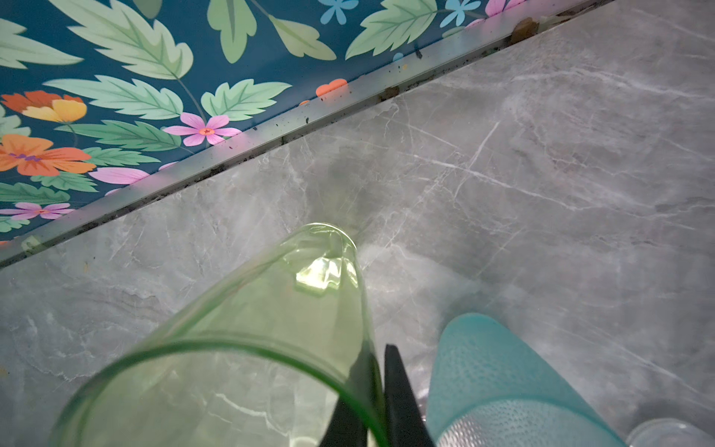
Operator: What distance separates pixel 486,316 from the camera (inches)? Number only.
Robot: 7.8
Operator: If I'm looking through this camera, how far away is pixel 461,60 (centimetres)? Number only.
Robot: 22.2
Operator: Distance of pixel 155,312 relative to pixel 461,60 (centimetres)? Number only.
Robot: 38.7
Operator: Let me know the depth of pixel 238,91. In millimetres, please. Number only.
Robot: 214
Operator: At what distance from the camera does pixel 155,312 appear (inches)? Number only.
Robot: 10.5
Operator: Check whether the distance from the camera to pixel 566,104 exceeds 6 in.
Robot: Yep
